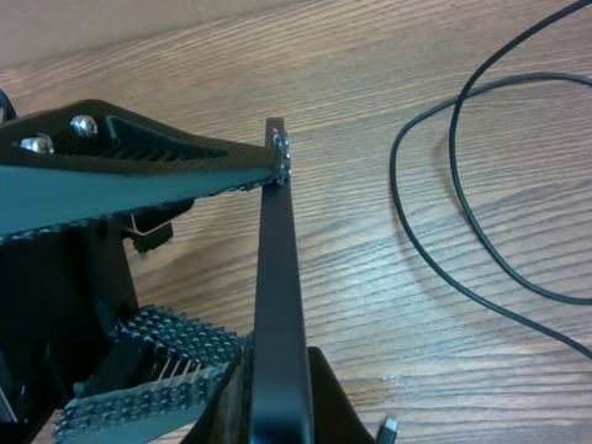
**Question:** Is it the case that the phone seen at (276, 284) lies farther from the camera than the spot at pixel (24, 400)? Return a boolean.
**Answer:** False

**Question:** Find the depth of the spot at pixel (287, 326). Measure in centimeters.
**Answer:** 7.7 centimeters

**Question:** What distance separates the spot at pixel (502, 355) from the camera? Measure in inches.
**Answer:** 11.6 inches

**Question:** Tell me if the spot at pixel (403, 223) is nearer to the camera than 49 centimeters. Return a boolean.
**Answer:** True

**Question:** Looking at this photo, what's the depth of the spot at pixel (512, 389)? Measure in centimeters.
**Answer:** 28.6 centimeters

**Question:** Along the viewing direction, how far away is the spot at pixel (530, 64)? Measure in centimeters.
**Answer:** 36.5 centimeters

